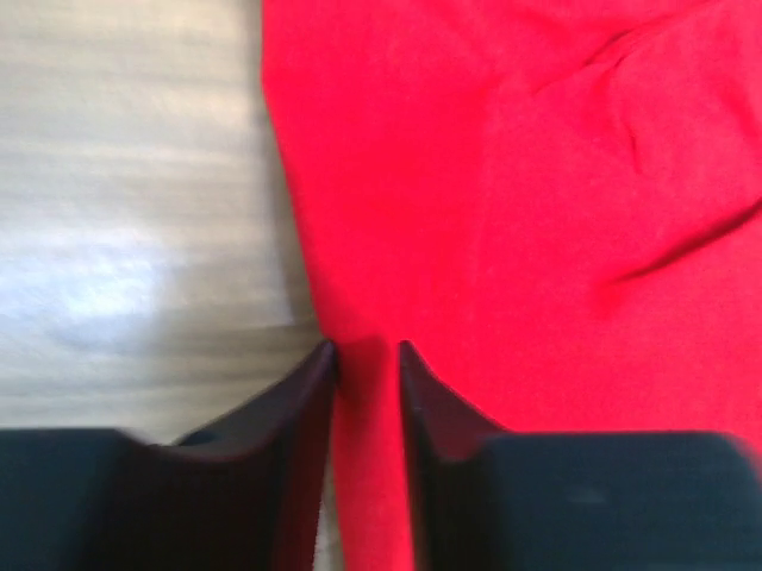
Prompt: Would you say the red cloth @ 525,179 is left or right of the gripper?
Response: right

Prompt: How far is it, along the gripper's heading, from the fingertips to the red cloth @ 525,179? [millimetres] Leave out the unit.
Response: 69

